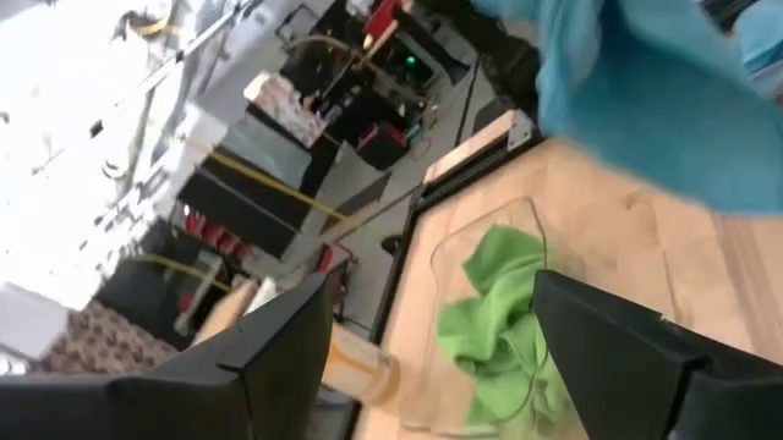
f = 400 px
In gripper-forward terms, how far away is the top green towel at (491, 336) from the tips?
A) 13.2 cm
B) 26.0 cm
B)
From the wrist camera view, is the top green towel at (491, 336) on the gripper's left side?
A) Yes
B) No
B)
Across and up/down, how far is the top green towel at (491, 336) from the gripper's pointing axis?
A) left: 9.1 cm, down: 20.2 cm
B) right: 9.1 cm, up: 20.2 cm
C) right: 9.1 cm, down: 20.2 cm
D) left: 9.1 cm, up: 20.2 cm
C)
